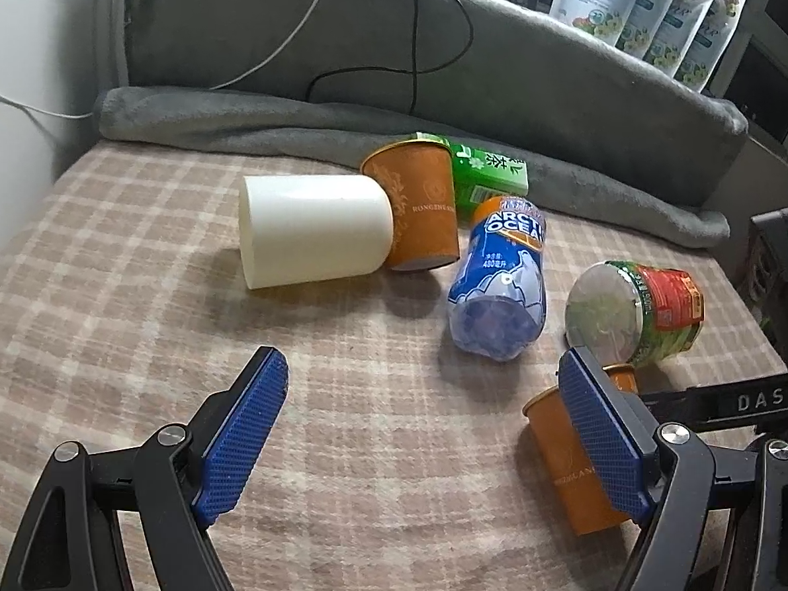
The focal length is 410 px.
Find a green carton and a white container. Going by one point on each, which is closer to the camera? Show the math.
Green carton: at (481, 173), depth ≈ 37.0 cm
White container: at (304, 227), depth ≈ 23.7 cm
Depths: 23.7 < 37.0
Closer: white container
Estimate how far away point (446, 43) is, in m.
0.375
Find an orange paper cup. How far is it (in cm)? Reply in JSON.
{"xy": [415, 171], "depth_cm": 28.6}
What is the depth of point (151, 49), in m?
0.334
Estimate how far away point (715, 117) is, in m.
0.446
